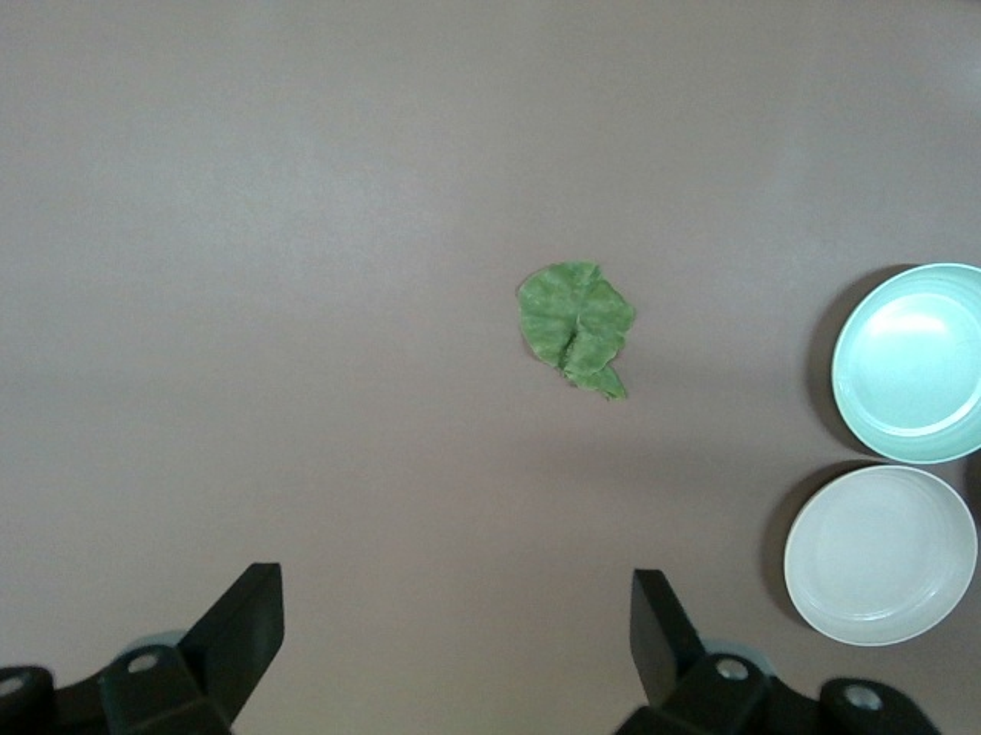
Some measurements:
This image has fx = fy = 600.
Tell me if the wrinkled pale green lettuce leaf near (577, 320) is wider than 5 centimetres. Yes.
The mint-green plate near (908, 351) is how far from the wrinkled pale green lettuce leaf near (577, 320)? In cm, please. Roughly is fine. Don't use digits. Thirty-three centimetres.
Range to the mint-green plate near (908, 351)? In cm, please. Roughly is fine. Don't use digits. Fifty-nine centimetres.
